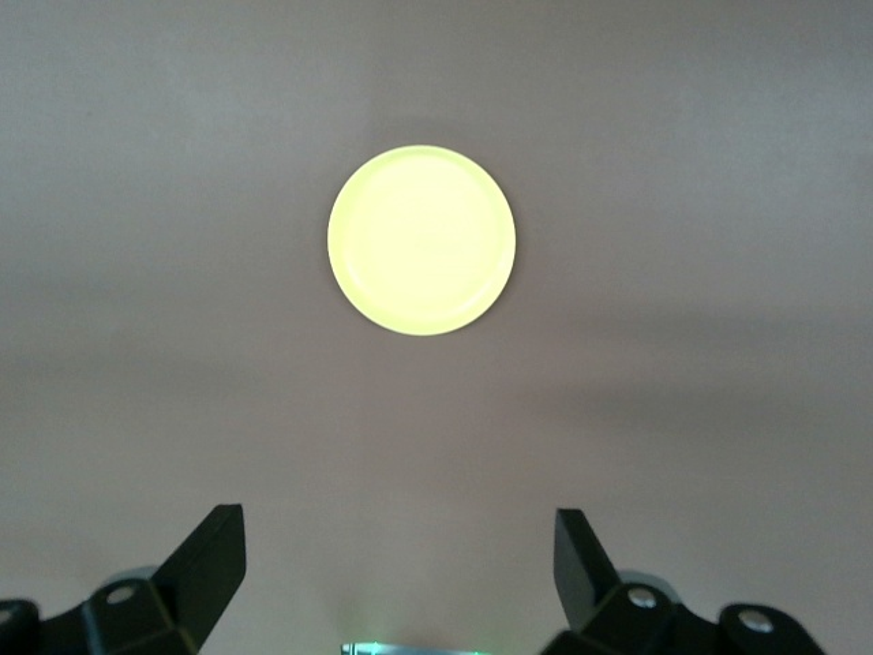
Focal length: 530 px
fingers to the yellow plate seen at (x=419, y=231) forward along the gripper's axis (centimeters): 38.6
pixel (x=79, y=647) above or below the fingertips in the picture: below
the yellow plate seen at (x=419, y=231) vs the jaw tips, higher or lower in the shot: higher
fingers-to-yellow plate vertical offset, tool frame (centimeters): 11.5 up
